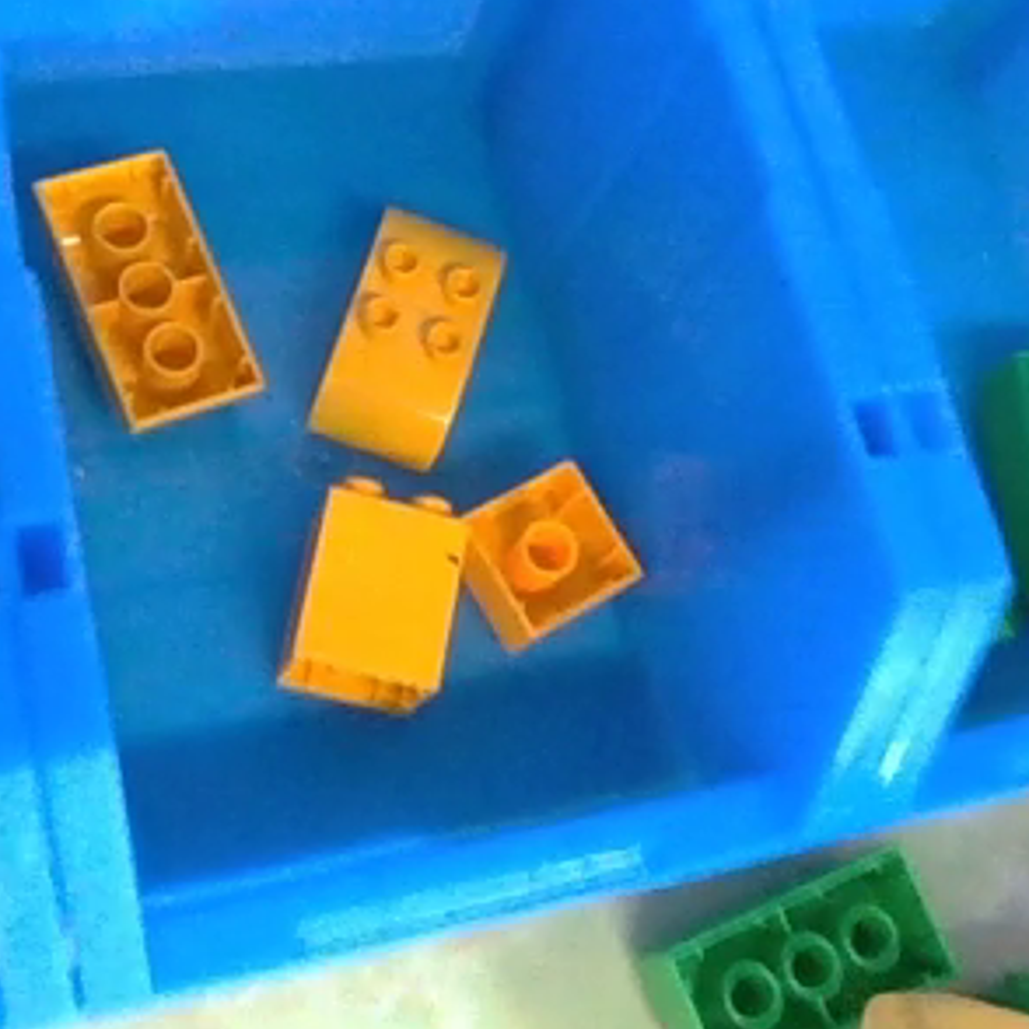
### Hey, quick question: would the orange-yellow brick located at [547, 554] be narrow enough for the gripper if the fingers open to 1.8 centimeters? (yes/no)
No.

### Along the horizontal axis of the image, is the orange-yellow brick located at [547, 554] left or right of the orange lego located at [166, 334]?
Right.

### On screen, must the orange lego located at [166, 334] move down or up to reach the orange-yellow brick located at [547, 554]?
Down.

### Is the width of the orange lego located at [166, 334] over 6 centimeters? (yes/no)
No.

